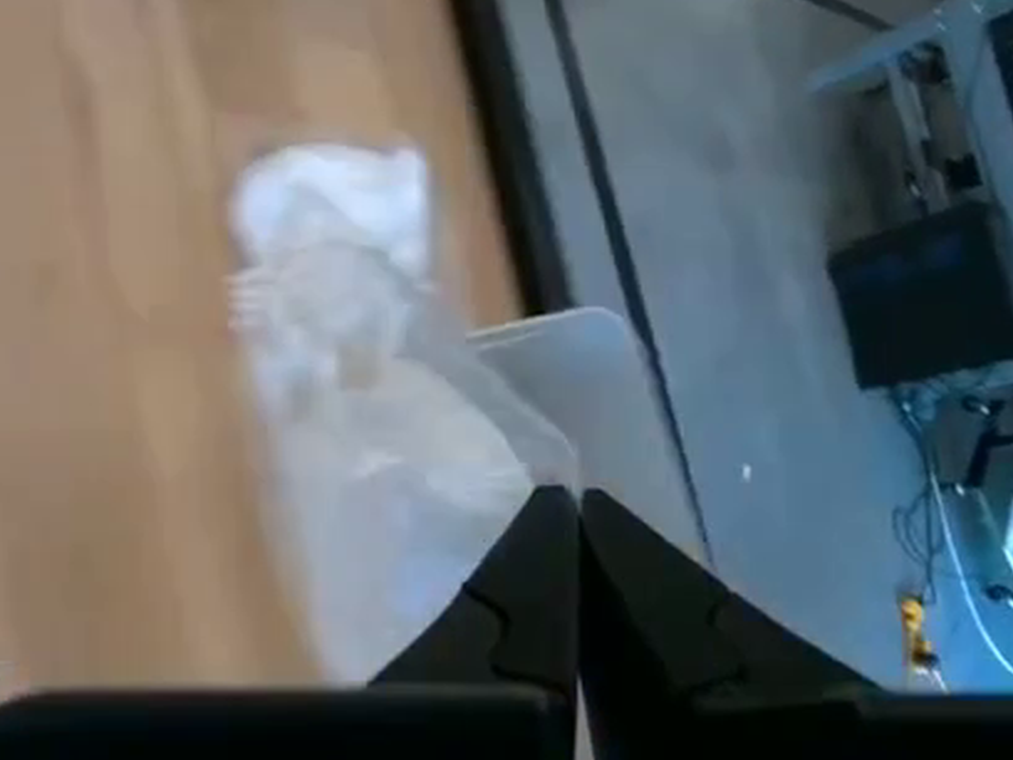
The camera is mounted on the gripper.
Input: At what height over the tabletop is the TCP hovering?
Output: The tips are 7.9 inches up.
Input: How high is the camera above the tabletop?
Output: The camera is at 10.9 inches.
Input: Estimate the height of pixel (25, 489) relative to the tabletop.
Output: It's 0.0 inches up.
